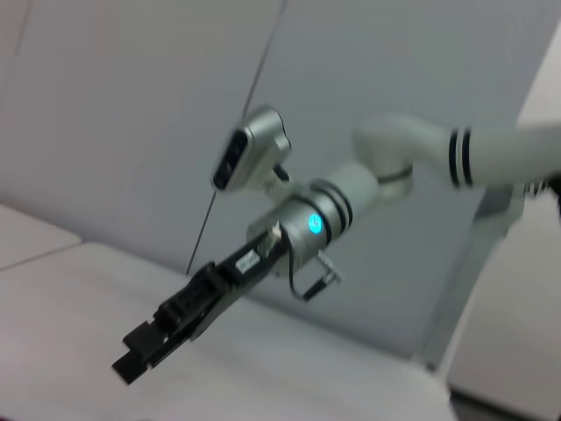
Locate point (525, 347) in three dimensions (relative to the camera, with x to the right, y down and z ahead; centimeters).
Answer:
(98.5, 52.7, 211.9)

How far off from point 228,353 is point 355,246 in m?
0.307

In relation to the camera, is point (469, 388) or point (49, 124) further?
point (469, 388)

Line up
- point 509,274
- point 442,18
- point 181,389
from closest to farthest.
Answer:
point 181,389
point 442,18
point 509,274

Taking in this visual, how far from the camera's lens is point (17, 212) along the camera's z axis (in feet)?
2.852

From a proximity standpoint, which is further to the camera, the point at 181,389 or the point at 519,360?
the point at 519,360

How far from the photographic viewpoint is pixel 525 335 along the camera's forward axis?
2.111 metres

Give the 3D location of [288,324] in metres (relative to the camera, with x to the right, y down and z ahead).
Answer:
(0.021, 0.167, 0.803)

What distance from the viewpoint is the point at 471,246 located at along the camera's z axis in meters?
0.846

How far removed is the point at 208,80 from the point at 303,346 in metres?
0.427

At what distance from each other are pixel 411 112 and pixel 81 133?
520mm

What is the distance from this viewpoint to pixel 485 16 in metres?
0.788

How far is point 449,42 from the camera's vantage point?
31.40 inches

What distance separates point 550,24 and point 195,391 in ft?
2.307

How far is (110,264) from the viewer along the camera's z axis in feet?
2.594

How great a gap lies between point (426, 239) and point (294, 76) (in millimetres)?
327

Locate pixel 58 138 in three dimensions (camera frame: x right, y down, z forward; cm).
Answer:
(-34.9, -12.2, 86.9)

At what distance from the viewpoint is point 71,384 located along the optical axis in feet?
1.558

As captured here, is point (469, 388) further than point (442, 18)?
Yes

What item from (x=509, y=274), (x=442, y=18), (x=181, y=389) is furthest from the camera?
(x=509, y=274)

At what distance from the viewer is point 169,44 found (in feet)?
2.717

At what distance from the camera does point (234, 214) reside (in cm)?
86.3

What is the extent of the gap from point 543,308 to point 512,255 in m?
0.244
